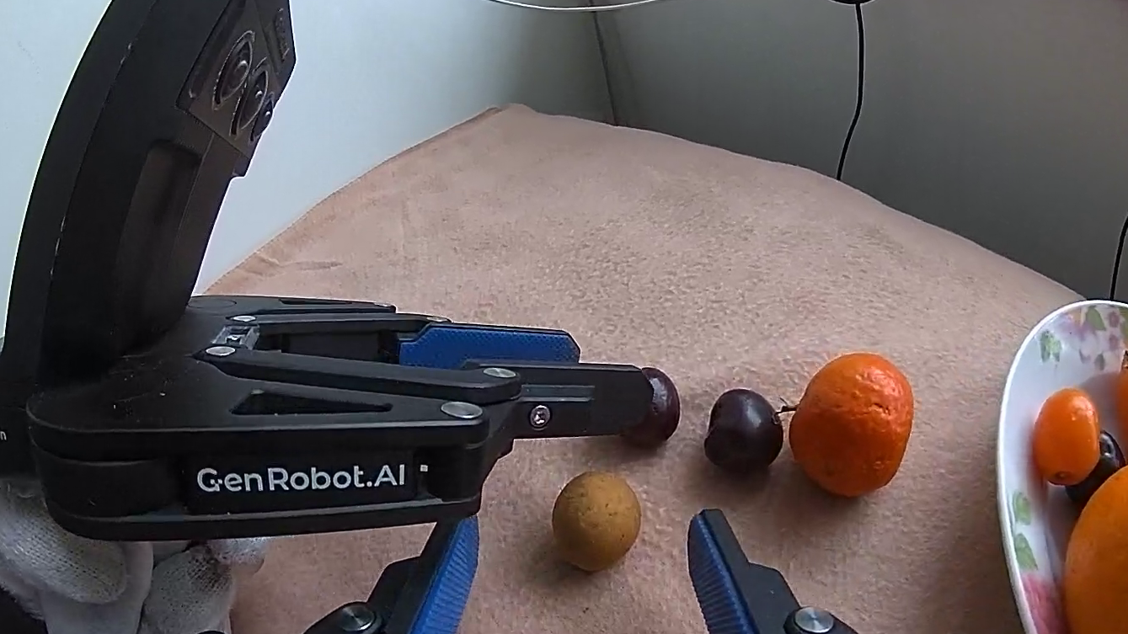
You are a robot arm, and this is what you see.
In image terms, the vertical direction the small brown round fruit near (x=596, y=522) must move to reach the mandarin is up.
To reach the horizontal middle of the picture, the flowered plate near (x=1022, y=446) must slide left.
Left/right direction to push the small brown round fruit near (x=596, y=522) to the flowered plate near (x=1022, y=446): right.
